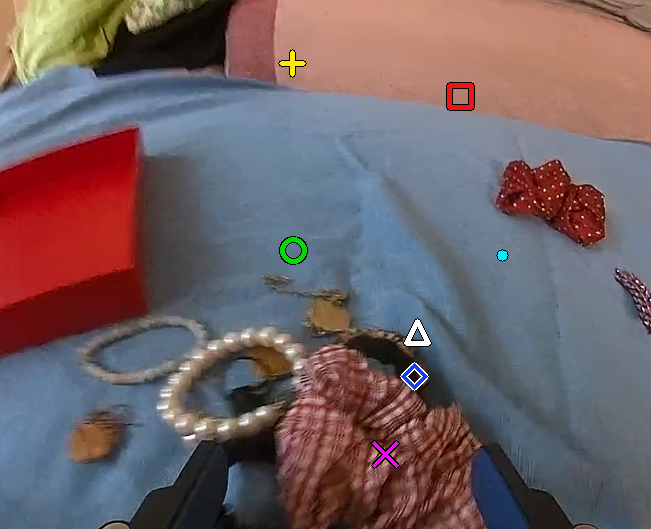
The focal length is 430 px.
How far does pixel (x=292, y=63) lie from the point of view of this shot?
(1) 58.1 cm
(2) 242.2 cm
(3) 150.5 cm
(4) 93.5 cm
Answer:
(1) 58.1 cm
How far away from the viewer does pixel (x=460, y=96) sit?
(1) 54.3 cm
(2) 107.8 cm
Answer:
(1) 54.3 cm
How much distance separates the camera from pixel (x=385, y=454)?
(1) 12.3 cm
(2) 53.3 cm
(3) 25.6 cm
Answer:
(1) 12.3 cm
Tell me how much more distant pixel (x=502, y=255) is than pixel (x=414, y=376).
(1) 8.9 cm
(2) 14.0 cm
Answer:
(1) 8.9 cm
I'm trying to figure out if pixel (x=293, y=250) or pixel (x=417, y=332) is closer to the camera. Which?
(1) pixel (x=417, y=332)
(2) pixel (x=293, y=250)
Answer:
(1) pixel (x=417, y=332)
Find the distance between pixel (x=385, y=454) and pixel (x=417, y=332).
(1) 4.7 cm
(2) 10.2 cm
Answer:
(2) 10.2 cm
